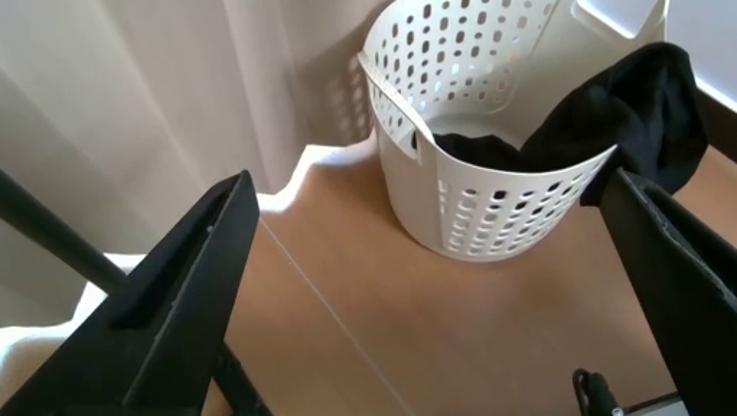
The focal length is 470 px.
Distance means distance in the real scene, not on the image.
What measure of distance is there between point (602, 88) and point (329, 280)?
1.637 ft

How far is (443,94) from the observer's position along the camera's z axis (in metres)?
0.871

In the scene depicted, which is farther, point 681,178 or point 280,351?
point 280,351

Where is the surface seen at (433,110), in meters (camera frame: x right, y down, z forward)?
(0.125, -0.186, 0.893)

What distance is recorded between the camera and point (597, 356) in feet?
2.320

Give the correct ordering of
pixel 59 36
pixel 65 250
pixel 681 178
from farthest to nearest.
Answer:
pixel 681 178 → pixel 59 36 → pixel 65 250

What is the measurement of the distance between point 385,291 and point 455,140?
12.58 inches

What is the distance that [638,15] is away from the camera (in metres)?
0.913

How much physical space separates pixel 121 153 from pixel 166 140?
96mm

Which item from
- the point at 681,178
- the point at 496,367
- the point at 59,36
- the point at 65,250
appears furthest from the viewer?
the point at 496,367

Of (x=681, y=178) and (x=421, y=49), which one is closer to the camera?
(x=681, y=178)

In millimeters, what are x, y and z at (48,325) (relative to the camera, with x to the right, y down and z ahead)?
(-481, 177, 740)

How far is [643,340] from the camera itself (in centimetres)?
71.7

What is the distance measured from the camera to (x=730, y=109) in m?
0.851

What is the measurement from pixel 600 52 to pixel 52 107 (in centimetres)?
71.2

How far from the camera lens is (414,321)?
74.8cm

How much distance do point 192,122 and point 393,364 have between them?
45.9cm

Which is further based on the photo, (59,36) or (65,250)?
(59,36)

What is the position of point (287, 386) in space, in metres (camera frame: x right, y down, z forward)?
(-0.117, 0.261, 0.702)

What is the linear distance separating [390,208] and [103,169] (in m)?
0.455

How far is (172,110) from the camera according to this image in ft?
2.183

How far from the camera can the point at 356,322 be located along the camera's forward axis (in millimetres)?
750

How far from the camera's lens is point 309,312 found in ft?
2.499
